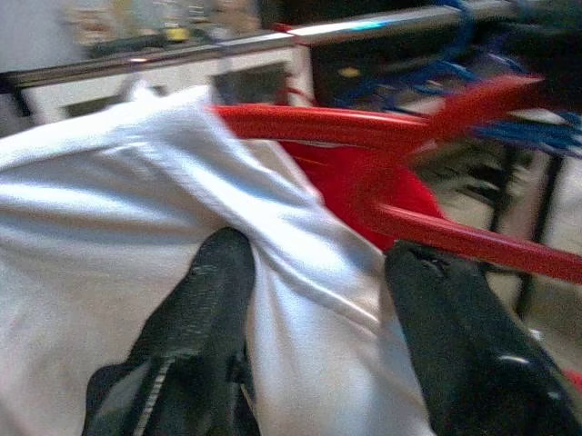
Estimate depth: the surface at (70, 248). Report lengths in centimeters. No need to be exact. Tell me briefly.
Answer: I'd say 10 centimetres.
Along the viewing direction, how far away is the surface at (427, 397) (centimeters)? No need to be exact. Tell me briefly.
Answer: About 7 centimetres from the camera.
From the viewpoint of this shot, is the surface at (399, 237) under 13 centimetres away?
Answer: Yep
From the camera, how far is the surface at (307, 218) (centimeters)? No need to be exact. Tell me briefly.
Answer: About 10 centimetres from the camera.
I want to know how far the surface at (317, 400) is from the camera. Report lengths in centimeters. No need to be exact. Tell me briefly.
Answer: Its depth is about 10 centimetres.
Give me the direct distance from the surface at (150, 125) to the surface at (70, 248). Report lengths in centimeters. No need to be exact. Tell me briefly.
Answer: Looks like 5 centimetres.
